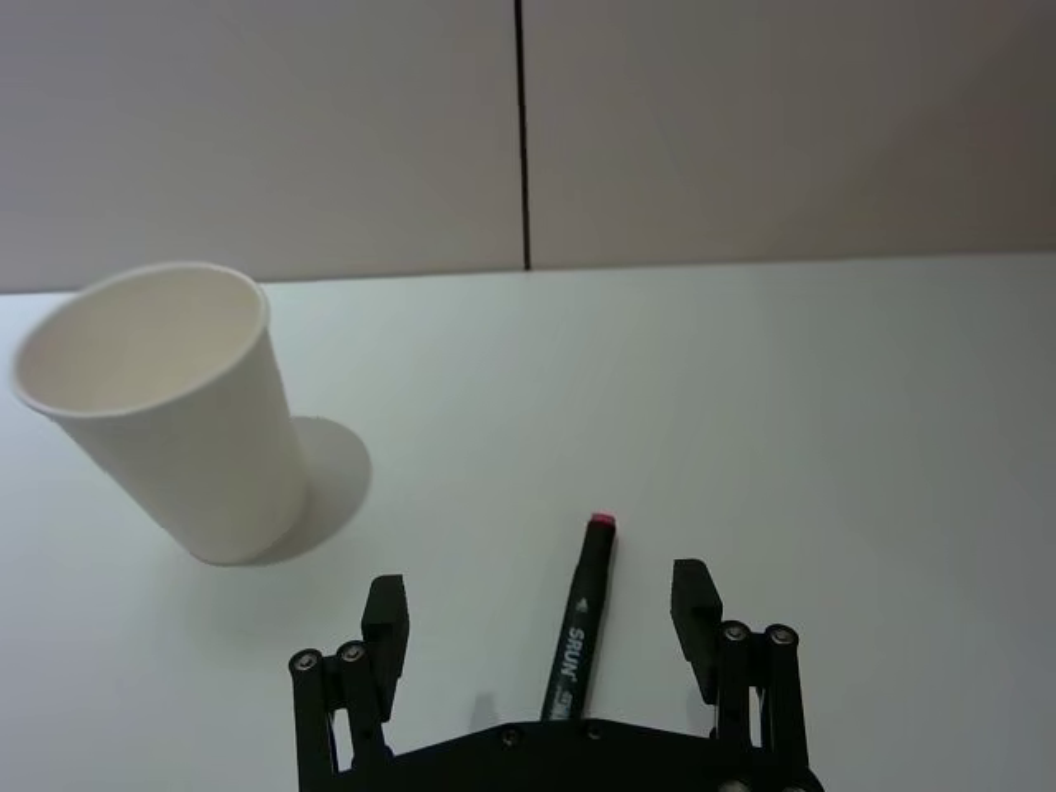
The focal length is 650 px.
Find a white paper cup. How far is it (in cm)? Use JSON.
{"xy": [175, 411], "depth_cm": 23.0}
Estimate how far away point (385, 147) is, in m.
0.392
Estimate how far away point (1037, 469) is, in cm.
33.6
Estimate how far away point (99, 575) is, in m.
0.305
